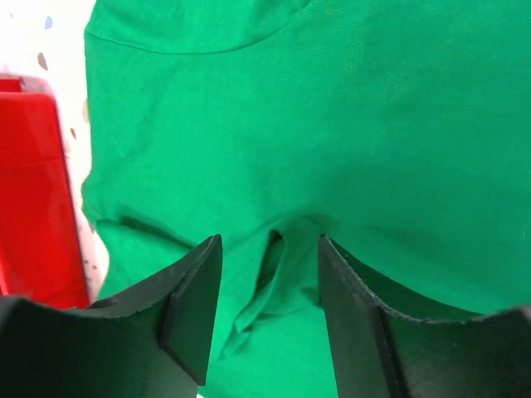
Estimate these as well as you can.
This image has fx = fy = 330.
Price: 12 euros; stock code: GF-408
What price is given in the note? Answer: 12 euros
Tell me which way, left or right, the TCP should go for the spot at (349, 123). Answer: Right
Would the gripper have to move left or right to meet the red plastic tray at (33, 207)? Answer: Left
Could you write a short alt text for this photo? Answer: A black robot gripper pinches up a fold of green cloth beside a red object.
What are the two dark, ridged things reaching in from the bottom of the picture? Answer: gripper fingers
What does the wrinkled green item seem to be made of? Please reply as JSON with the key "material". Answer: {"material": "fabric"}
